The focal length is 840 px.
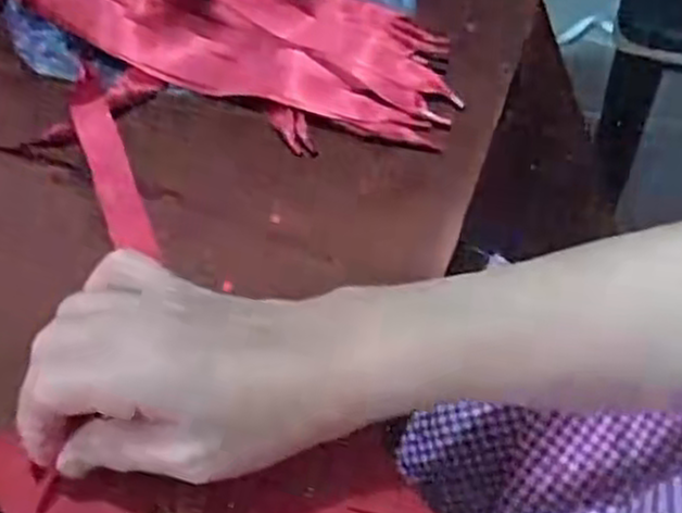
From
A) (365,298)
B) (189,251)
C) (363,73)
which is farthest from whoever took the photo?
(363,73)

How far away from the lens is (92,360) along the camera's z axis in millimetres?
300

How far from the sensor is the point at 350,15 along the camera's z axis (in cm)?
50.1

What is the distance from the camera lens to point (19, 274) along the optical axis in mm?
448

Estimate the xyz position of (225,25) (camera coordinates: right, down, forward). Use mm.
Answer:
(-69, -139, 503)

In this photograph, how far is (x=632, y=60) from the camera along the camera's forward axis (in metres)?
0.650

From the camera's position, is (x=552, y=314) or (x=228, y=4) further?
(x=228, y=4)

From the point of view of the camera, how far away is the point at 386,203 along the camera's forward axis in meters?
0.456

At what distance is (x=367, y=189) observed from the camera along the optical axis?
45.6 cm

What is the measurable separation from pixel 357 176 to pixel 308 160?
1.14 inches

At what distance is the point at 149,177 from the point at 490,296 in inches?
8.41

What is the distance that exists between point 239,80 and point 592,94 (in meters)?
0.902

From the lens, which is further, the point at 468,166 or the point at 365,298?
the point at 468,166

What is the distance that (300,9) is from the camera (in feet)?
1.652

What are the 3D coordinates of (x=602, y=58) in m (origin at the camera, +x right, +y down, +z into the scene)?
(0.396, -0.300, 1.260)

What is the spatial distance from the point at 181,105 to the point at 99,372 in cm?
23.1

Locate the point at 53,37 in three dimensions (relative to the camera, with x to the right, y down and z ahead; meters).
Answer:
(-0.176, -0.134, 0.514)

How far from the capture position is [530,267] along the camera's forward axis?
1.157 feet

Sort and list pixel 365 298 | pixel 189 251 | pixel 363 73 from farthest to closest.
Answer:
pixel 363 73 → pixel 189 251 → pixel 365 298

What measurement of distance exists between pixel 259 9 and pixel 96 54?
102 mm

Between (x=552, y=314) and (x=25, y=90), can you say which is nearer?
(x=552, y=314)

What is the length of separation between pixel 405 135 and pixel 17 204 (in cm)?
21.9

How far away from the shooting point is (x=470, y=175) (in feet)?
1.529
